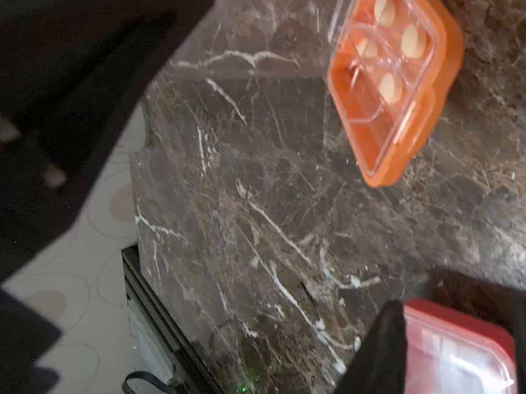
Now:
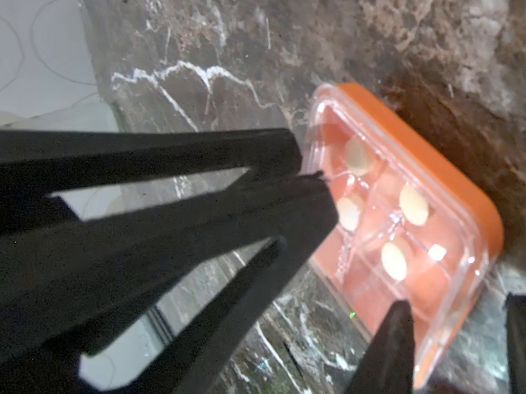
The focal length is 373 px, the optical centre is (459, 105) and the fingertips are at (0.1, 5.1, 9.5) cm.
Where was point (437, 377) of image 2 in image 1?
[436, 265]
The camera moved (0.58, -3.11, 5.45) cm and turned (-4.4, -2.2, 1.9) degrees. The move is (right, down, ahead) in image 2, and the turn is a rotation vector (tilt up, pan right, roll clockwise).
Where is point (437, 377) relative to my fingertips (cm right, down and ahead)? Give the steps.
In image 1: (436, 265)
Lens distortion: small
Corrected for the turn = (436, 265) rotated by (4.4, 2.2, -1.9) degrees = (456, 232)
Shift in y = 232 - 377 = -145 px
Pixels from centre = 232 - 105 = 127 px
Depth = (focal length * move down - pixels from centre * move ahead) / shift = (373 * (-3.11) - 127 * 5.45) / (-145) = (-1160.03 - 692.15) / (-145) = -1852.18 / (-145) = 12.8 cm
Right of the camera ~ -0.8 cm
Down from the camera ~ 8.7 cm
Offset = (right, down, depth) - fingertips = (-0.8, 8.7, 12.8) - (0.1, 5.1, 9.5) = (-0.9, 3.6, 3.3) cm
Would the fingertips close on that exact spot? no
